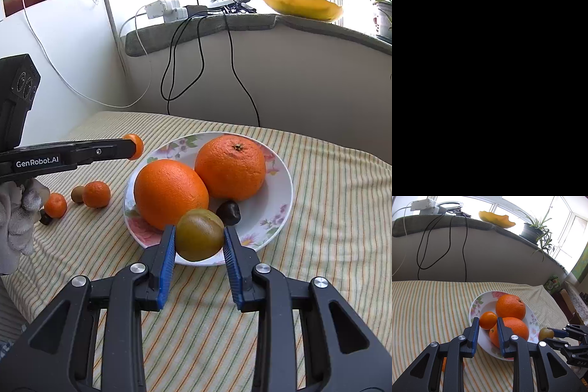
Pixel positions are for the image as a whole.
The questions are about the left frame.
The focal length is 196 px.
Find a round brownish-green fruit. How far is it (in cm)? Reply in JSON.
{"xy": [200, 234], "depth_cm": 10.4}
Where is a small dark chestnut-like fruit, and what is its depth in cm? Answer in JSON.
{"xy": [228, 213], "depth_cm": 17.8}
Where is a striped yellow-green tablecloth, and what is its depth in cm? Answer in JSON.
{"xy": [339, 210], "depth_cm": 17.9}
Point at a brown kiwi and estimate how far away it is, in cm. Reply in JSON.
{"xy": [78, 194], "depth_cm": 24.1}
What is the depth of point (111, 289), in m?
0.062
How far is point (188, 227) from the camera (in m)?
0.107
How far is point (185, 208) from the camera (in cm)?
15.6
